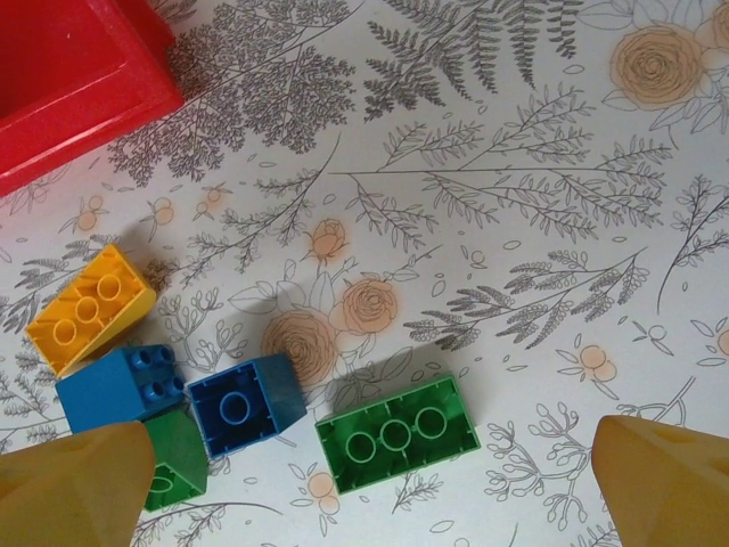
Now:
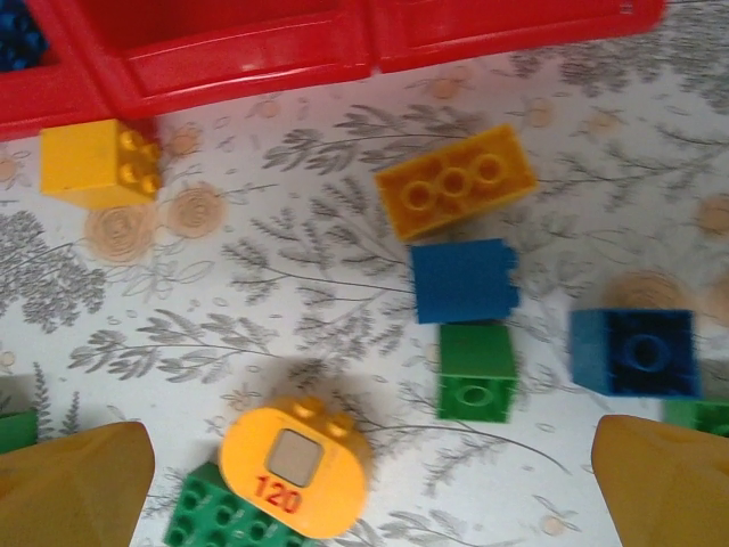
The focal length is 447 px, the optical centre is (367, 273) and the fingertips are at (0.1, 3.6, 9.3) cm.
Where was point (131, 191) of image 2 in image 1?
out of view
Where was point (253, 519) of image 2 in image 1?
out of view
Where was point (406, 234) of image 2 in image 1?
[61, 370]
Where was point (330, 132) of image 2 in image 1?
[13, 294]
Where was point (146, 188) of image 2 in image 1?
out of view
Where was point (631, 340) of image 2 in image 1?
[223, 401]
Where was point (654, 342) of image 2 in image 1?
[239, 396]
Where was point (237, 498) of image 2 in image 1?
out of view
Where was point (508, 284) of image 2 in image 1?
[136, 385]
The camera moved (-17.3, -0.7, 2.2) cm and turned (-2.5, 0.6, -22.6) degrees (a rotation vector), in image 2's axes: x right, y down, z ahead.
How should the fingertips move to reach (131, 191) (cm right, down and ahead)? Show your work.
Match in image 1: out of view, so can't triangulate
Estimated depth ≈ 21.2 cm
Right of the camera = (x − centre x) × depth ÷ focal length = (131 − 367) × 21.2 ÷ 447 = -11.2 cm
Down from the camera = (y − centre y) × depth ÷ focal length = (191 − 273) × 21.2 ÷ 447 = -3.9 cm
Offset = (right, down, depth) − fingertips = (-11.2, -3.9, 21.2) − (0.1, 3.6, 9.3) = (-11.3, -7.5, 11.9) cm
If I closed now, would that point be between the fingertips? no
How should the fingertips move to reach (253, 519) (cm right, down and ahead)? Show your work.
Match in image 1: out of view, so can't triangulate
Estimated depth ≈ 18.7 cm
Right of the camera ≈ -4.9 cm
Down from the camera ≈ 10.4 cm
Offset = (right, down, depth) − fingertips = (-4.9, 10.4, 18.7) − (0.1, 3.6, 9.3) = (-5.0, 6.8, 9.4) cm
If I closed now, would that point be between the fingertips? no
